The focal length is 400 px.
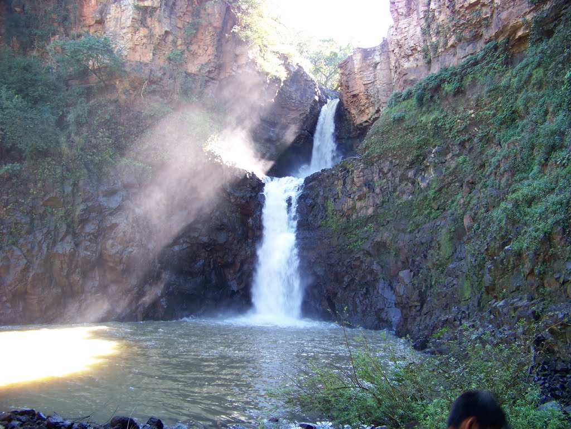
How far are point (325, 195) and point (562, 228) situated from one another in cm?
1255

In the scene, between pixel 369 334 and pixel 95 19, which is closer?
pixel 369 334

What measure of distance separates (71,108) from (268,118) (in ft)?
37.7

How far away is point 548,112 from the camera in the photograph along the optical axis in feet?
38.5

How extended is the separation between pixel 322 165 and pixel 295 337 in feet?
47.9

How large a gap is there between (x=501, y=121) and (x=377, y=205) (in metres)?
6.02

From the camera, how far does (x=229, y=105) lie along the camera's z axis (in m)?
25.0

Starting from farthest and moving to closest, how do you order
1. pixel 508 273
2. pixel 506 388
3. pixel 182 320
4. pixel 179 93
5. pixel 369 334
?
pixel 179 93, pixel 182 320, pixel 369 334, pixel 508 273, pixel 506 388

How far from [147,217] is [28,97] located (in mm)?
8815

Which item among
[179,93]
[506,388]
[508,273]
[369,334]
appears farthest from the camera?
[179,93]

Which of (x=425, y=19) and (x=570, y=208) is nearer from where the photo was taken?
(x=570, y=208)

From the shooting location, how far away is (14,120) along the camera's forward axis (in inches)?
706

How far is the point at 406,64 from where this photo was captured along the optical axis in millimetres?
20922

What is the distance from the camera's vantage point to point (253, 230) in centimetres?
2145

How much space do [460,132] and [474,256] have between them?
5.85 m

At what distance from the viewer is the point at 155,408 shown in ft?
23.4

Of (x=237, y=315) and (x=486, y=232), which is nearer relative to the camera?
(x=486, y=232)

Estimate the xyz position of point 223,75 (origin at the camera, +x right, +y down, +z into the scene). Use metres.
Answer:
(-3.86, -8.60, 25.12)

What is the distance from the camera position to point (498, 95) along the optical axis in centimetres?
1479

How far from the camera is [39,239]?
17000mm

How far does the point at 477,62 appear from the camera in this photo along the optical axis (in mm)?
16469

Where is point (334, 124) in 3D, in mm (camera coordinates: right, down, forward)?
(3286, -5960, 26953)

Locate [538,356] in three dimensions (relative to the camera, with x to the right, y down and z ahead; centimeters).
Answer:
(443, 249, 709)
